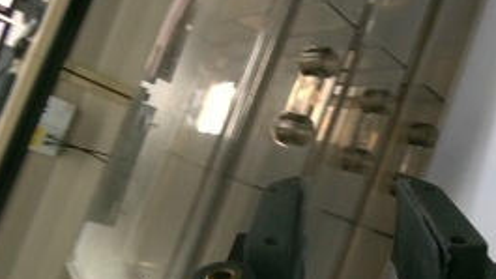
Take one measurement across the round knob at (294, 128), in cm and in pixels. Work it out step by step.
Actual span ≈ 1.1 cm
Edge pixels: (294, 113), (294, 145)
Apparent span = 145 − 113 = 32 px
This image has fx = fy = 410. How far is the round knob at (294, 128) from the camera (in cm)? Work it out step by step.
Distance from the camera = focal length × actual span ÷ apparent span = 410 × 1.1 ÷ 32 = 14.1 cm
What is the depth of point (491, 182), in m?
0.174
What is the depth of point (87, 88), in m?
1.217
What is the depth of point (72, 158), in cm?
124.4
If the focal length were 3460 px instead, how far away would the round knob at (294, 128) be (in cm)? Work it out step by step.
Distance from the camera = focal length × actual span ÷ apparent span = 3460 × 1.1 ÷ 32 = 118.9 cm
